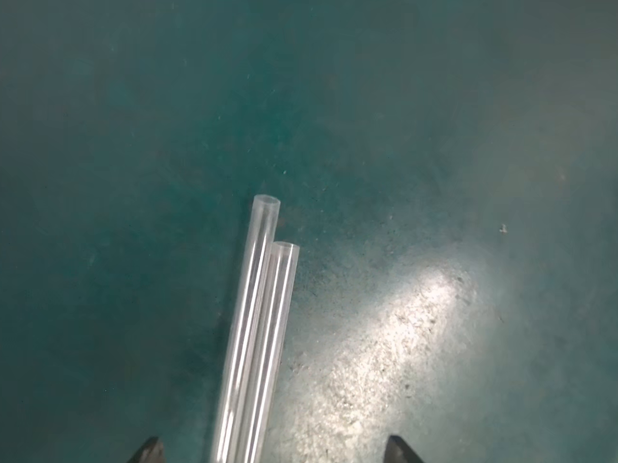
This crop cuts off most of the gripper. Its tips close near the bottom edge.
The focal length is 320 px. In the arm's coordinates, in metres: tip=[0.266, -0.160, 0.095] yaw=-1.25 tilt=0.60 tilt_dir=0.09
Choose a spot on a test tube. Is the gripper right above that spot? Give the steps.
Test tube: at (264, 218)
Going straight down, the gripper lands at: (249, 389)
Error right in the image ≈ 0.008 m
Error up in the image ≈ 0.090 m
Image right, in the arm's axes = (cos(yaw), sin(yaw)) = (cos(-1.25), sin(-1.25)) = (0.315, -0.949)
Image up, in the arm's axes = (-sin(yaw), cos(yaw)) = (0.949, 0.315)
Move = error right × image right + error up × image up = 0.008 × (0.315, -0.949) + 0.090 × (0.949, 0.315) = (0.088, 0.021) m
Target = tip + move = (0.266, -0.160) + (0.088, 0.021) = (0.354, -0.139) m
Distance to move = √(0.088² + 0.021²) = 0.090 m
Lined up (within 0.02 m)? 0.090 ≥ 0.02, so no
